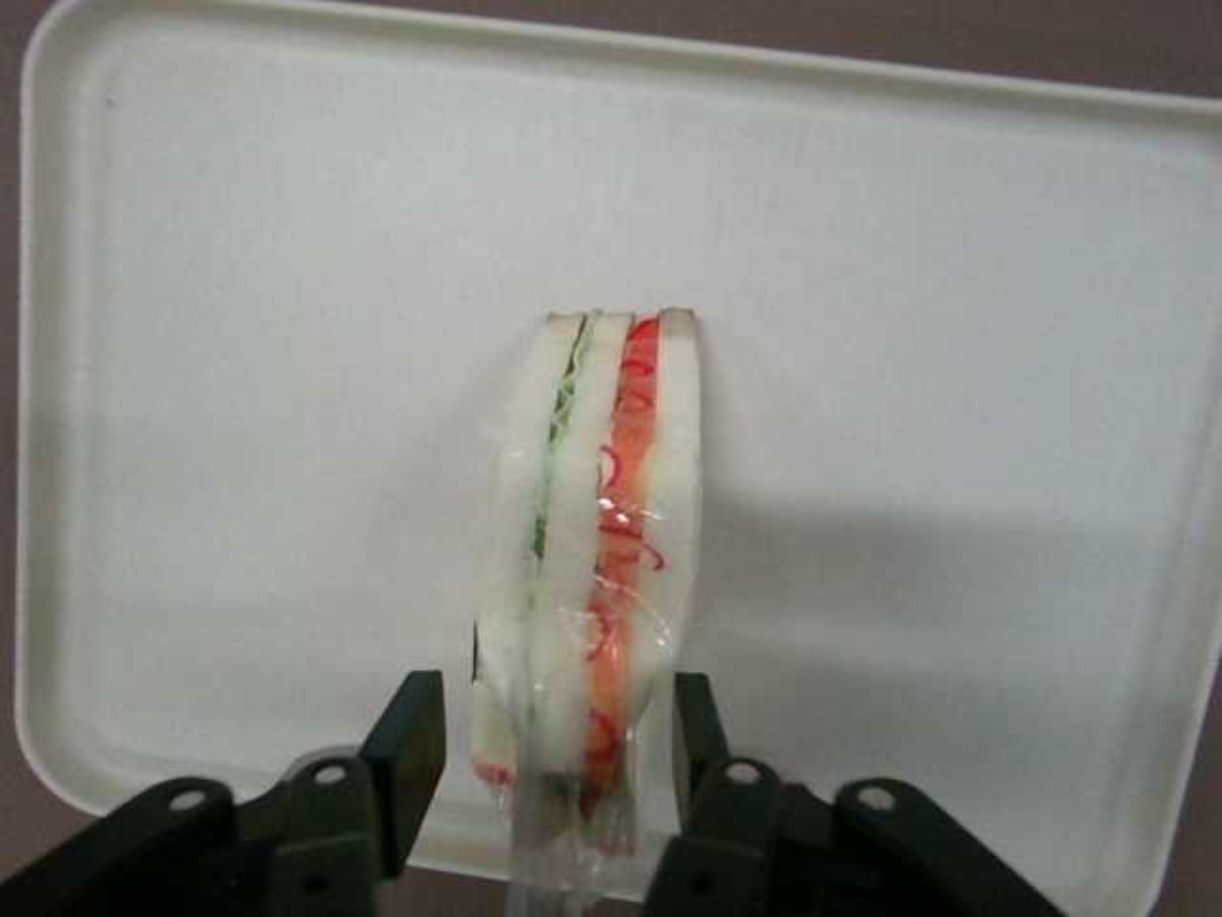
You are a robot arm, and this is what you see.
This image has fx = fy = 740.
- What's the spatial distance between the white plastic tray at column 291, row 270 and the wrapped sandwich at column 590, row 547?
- From the white plastic tray at column 291, row 270 to the wrapped sandwich at column 590, row 547 it is 14.6 centimetres.
